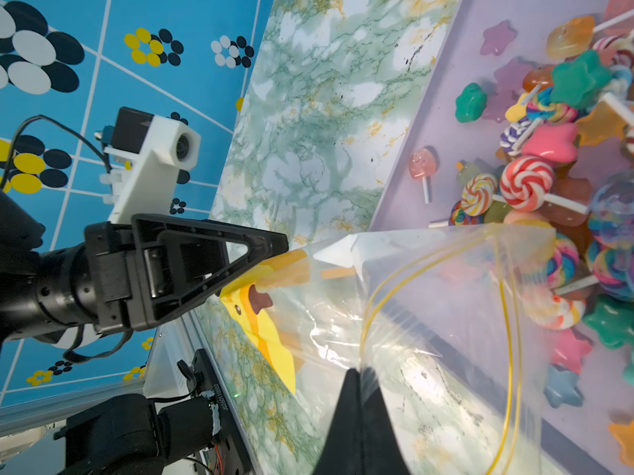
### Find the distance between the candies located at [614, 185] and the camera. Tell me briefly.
Roughly 0.095m.

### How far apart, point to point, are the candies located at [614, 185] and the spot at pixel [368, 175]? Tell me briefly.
Around 0.174m, point to point.

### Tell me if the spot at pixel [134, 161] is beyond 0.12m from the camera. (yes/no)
yes

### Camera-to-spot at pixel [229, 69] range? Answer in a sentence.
I'd say 0.500m.

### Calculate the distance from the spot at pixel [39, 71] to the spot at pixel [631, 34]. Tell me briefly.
0.600m

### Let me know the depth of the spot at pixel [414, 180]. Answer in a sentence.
Its depth is about 0.209m.

